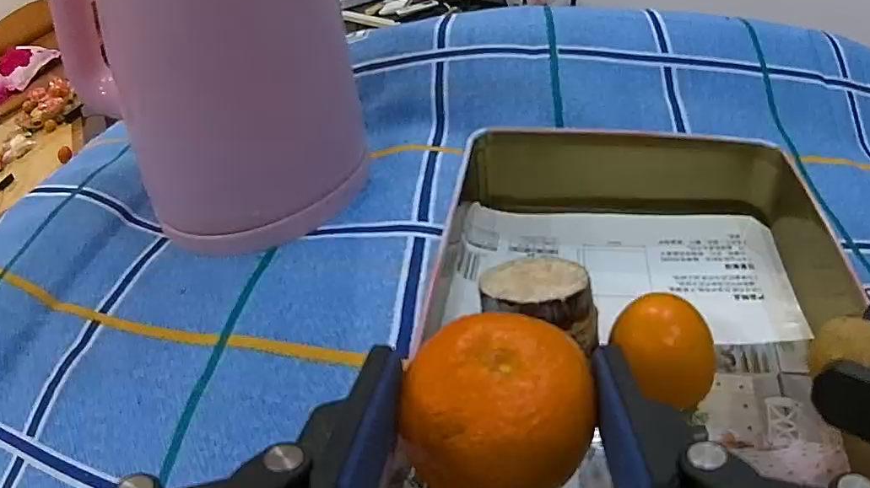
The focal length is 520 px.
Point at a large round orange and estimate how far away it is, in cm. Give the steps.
Location: (499, 391)
Endpoints: (398, 411), (594, 411)
Apparent size = 594 − 398 = 196 px
Real size ≈ 4.1 cm
Distance = focal length × real size / apparent size = 520 × 4.1 / 196 = 10.9 cm
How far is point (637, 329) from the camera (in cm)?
15.7
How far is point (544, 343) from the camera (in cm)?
10.8
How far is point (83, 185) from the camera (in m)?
0.246
